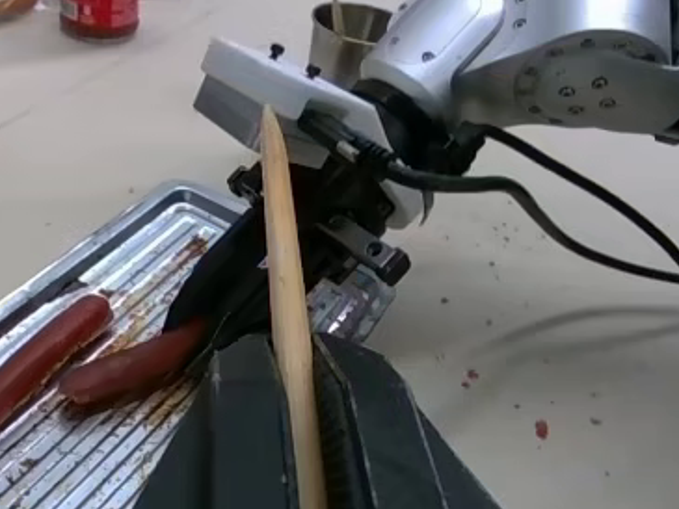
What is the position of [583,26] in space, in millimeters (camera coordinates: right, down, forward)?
(91, -86, 301)

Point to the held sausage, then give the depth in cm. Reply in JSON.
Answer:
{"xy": [131, 370], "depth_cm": 28.7}

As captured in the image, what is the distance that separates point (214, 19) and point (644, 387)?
45.1cm

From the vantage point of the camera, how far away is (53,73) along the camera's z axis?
20.21 inches

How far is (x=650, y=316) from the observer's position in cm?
41.6

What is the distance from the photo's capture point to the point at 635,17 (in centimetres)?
30.4

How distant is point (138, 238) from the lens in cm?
37.8

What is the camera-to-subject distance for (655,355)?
39.2cm

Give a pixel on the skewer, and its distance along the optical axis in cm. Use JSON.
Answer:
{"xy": [289, 350], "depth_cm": 9.3}

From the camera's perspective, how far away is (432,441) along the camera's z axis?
7.3 cm

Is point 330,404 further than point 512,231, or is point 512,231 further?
point 512,231

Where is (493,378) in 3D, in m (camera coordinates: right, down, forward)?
(0.071, 0.059, 0.353)

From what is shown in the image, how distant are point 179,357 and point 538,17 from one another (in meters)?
0.200

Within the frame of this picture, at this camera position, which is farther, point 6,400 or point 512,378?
point 512,378

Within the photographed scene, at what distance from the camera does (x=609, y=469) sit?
1.065 ft

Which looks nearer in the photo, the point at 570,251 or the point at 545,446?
the point at 545,446

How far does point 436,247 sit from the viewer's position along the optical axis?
0.426 meters

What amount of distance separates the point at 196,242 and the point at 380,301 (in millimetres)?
100

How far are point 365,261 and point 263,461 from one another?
0.256 m
